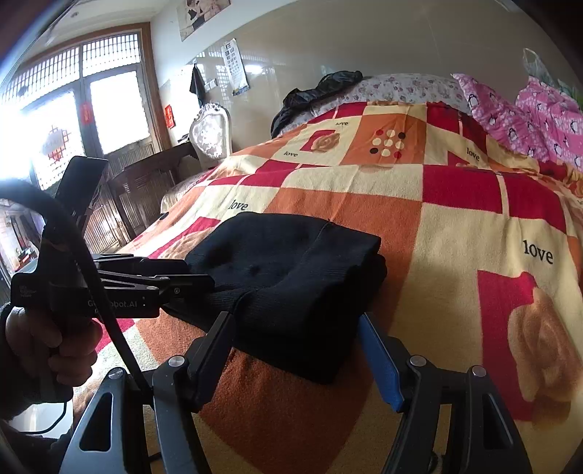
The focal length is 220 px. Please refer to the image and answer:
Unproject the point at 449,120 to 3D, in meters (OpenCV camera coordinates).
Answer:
(0.568, -0.504, 0.550)

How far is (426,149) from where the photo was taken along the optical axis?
567 millimetres

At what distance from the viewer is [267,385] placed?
142 millimetres

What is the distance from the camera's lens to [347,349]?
0.148 meters

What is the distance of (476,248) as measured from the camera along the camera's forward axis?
0.198m

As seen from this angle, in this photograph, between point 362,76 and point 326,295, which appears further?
point 362,76

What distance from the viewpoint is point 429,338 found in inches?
5.55

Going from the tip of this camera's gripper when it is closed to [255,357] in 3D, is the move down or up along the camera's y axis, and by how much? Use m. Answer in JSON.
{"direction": "down", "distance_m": 0.040}

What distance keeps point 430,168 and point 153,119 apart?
9.455ft

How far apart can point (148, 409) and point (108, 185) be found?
2.641m

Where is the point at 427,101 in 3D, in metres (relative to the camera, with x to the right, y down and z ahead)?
(0.551, -0.646, 0.626)

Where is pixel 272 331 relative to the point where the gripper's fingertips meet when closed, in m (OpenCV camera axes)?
(-0.014, 0.007, 0.001)

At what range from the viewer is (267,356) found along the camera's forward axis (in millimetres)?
151

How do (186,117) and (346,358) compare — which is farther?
(186,117)

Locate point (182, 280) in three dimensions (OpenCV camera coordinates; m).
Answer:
(-0.086, 0.017, 0.160)

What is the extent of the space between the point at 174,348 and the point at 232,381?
0.077 metres

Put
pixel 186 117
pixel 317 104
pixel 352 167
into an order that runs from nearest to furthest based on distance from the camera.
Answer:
pixel 352 167 → pixel 317 104 → pixel 186 117

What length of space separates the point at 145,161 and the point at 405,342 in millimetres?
1908

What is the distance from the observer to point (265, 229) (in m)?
0.234

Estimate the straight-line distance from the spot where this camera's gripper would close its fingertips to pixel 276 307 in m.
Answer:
0.014

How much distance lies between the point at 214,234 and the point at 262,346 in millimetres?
163

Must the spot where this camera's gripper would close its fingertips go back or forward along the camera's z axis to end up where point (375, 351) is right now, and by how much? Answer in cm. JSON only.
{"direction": "back", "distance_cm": 4.0}

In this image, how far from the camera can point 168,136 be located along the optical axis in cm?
211.5

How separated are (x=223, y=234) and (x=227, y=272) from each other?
0.064m

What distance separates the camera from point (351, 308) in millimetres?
158

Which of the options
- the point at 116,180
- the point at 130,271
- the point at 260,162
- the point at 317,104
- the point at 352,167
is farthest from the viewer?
the point at 116,180

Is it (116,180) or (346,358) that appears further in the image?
(116,180)
